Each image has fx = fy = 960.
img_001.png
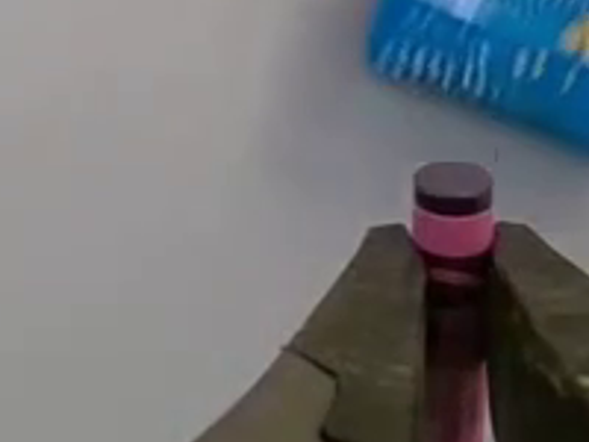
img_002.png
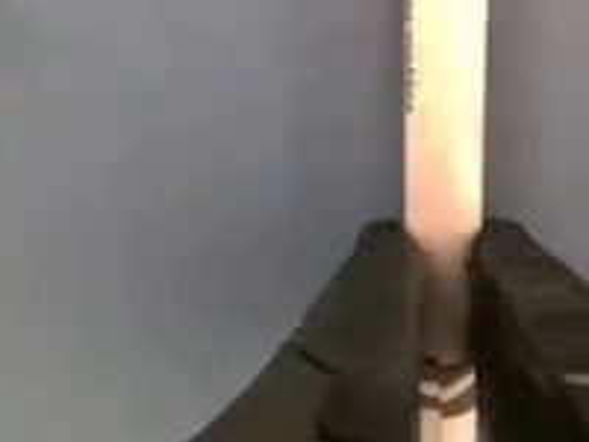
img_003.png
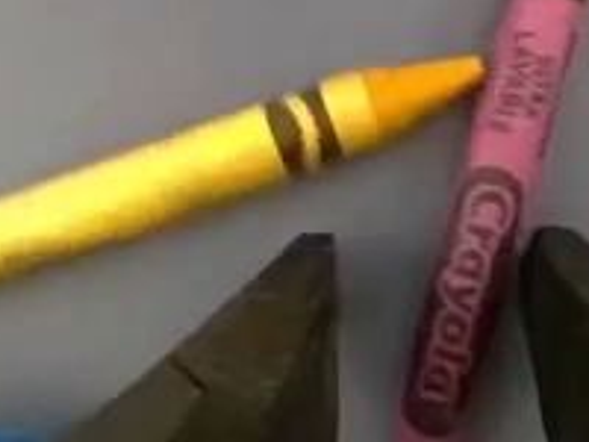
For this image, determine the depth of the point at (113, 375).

Somewhere near 4.5 in.

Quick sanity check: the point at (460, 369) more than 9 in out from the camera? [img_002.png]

no

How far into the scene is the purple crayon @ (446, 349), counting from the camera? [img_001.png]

The purple crayon @ (446, 349) sits about 4.0 in away.

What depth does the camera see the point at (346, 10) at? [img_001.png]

16.9 in from the camera.

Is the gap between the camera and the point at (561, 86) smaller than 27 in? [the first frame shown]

yes

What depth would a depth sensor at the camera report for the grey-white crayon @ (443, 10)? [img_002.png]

3.8 in.

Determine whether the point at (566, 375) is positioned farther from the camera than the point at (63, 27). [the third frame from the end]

no

